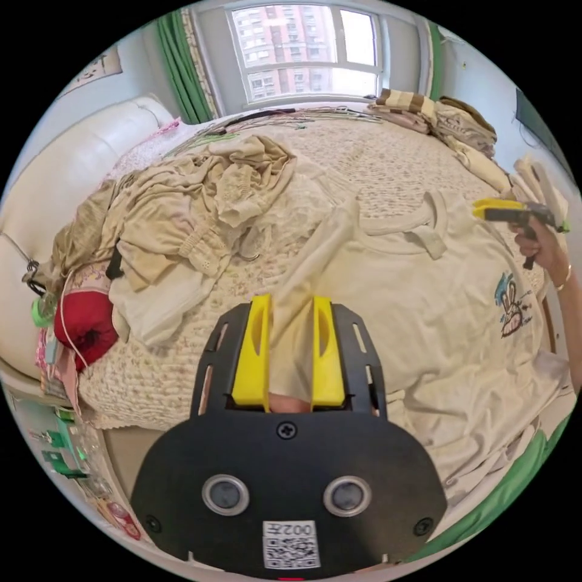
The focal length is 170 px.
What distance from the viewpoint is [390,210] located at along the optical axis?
0.23 metres

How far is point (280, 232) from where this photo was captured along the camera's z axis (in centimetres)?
18.8

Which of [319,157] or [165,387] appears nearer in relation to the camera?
[165,387]

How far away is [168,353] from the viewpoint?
15.3cm

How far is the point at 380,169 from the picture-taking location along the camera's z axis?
0.29 metres

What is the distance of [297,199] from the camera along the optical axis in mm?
180

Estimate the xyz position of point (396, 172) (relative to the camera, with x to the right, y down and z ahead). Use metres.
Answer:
(0.229, -0.278, 0.285)

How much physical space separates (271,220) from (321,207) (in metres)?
0.06

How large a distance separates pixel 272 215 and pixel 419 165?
1.502ft

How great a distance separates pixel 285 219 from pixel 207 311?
13.4 centimetres

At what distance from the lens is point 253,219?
0.641 ft

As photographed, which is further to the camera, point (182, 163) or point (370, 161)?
point (370, 161)

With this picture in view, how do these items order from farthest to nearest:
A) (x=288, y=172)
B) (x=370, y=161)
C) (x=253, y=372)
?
(x=370, y=161) > (x=288, y=172) > (x=253, y=372)

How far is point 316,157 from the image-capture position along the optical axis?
32.4 centimetres

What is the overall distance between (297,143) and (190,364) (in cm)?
58.4

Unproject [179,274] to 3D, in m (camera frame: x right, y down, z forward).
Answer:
(-0.133, -0.025, 0.172)

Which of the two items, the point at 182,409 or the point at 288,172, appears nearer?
the point at 182,409

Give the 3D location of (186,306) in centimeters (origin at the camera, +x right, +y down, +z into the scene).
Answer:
(-11.2, 1.1, 15.8)

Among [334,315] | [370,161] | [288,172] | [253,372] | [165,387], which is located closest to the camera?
[253,372]

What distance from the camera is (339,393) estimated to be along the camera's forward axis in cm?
6.1

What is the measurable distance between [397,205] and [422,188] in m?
0.12

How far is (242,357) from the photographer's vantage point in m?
0.07

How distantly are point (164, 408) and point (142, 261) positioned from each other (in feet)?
0.59
